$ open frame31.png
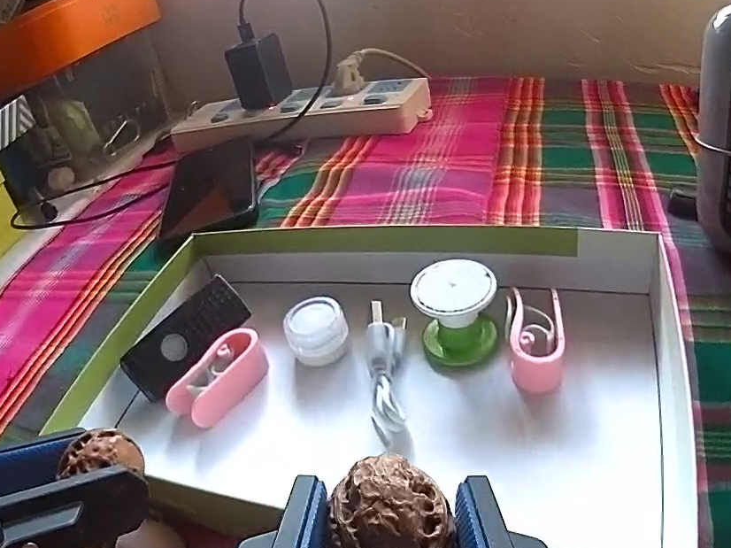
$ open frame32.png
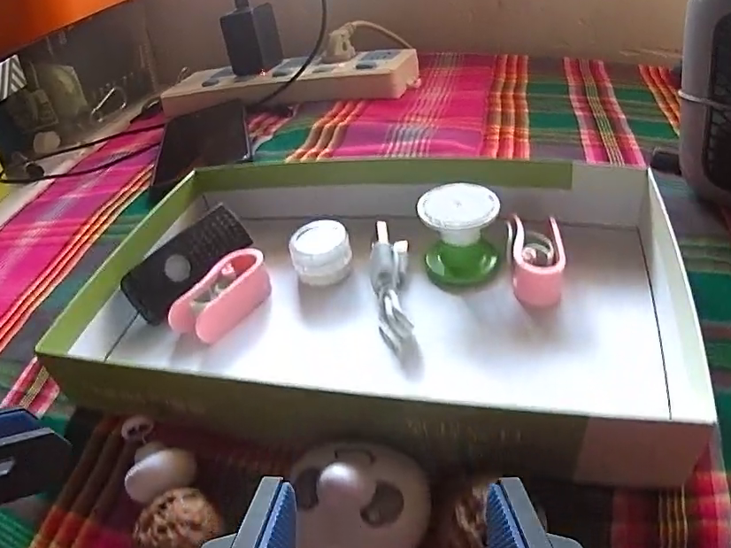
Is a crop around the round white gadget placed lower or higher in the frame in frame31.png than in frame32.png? Lower
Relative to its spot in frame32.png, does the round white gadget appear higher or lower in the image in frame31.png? Lower
